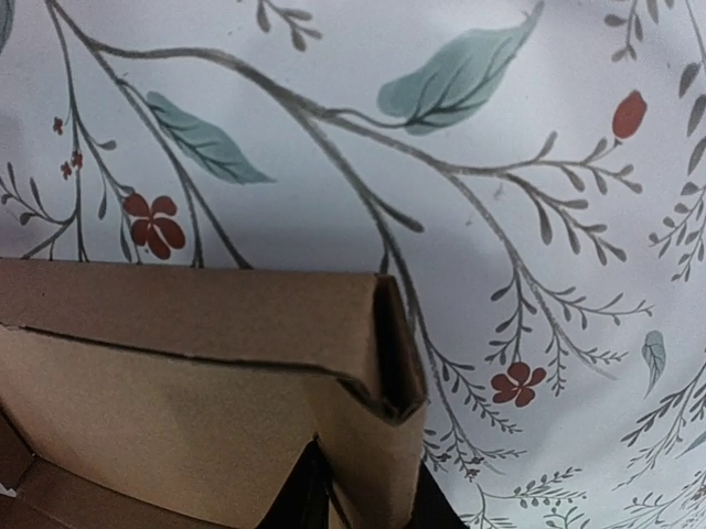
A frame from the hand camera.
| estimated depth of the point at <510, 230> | 2.5 inches. |
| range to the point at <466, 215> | 2.5 inches. |
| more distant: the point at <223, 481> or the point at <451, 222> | The point at <223, 481>. |
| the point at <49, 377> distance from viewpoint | 4.0 inches. |
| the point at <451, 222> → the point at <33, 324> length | 3.1 inches. |
